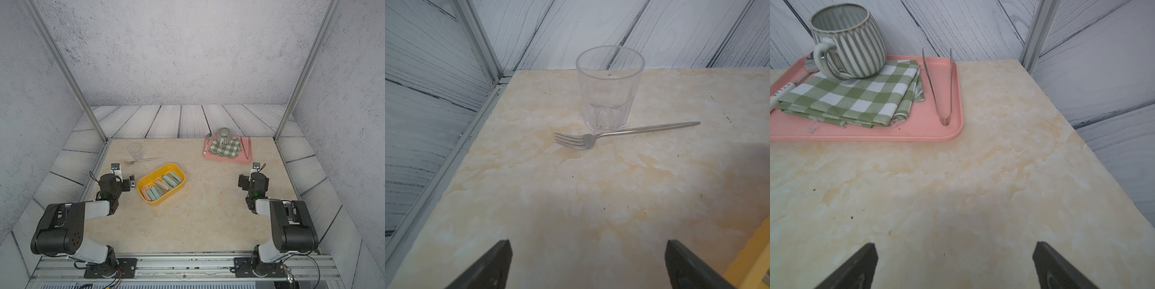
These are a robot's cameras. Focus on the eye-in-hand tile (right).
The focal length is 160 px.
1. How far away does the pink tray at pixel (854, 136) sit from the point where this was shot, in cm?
21.3 centimeters.
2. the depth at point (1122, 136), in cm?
27.1 centimeters.
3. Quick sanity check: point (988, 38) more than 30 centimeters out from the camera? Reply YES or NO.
YES.
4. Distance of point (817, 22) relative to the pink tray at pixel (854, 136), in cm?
20.5 centimeters.
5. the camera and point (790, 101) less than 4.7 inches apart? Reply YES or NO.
NO.
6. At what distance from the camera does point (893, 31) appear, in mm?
350 millimeters.
